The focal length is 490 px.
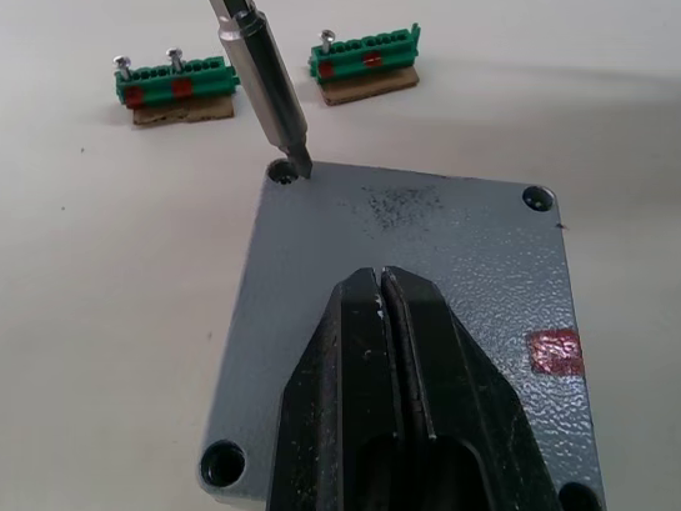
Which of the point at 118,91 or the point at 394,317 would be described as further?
the point at 118,91

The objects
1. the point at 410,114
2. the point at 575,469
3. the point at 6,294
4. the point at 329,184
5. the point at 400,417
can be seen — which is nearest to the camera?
the point at 400,417

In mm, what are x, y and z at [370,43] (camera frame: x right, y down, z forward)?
(12, -89, 202)

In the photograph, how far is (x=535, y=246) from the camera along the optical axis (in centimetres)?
10.9

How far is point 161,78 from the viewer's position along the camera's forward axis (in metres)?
0.19

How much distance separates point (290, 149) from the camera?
0.13 m

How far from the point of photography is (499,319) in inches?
3.85

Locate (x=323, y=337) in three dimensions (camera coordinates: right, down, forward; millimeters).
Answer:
(-3, 14, 82)

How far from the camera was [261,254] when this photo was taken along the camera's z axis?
104 mm

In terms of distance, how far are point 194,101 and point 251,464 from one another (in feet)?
0.53

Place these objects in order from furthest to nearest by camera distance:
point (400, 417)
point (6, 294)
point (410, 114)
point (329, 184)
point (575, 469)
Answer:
point (410, 114)
point (6, 294)
point (329, 184)
point (575, 469)
point (400, 417)

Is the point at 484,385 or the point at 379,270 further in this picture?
the point at 379,270

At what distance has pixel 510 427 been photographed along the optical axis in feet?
0.20

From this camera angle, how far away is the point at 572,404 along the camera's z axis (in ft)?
0.30

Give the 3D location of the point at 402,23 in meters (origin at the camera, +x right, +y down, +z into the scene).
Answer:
(0.030, -0.112, 0.233)

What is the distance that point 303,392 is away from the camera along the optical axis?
7.0 centimetres

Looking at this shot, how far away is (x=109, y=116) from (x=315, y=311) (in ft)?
0.51

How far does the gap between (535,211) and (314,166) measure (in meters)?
0.05

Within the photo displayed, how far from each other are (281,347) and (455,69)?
0.17 m

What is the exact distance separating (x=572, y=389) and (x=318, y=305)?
0.168 feet

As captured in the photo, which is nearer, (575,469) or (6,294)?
(575,469)

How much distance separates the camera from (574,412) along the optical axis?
0.300 ft

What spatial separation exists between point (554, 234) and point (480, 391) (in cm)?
5.9
